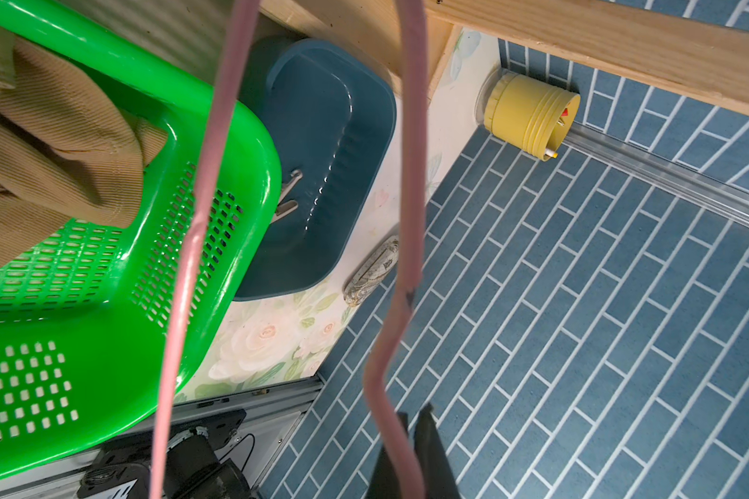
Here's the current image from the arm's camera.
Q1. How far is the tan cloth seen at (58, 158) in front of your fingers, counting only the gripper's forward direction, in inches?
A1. approximately 5.1in

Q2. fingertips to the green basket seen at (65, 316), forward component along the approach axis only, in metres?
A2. approximately 0.152m

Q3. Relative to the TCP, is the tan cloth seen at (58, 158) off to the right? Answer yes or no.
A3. no

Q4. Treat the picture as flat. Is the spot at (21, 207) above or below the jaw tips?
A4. above

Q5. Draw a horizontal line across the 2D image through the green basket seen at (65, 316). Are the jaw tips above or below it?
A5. below

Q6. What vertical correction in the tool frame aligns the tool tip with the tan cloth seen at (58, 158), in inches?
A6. up by 1.6in

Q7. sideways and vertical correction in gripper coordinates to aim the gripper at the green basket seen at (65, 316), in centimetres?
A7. left by 29.5cm, down by 9.2cm

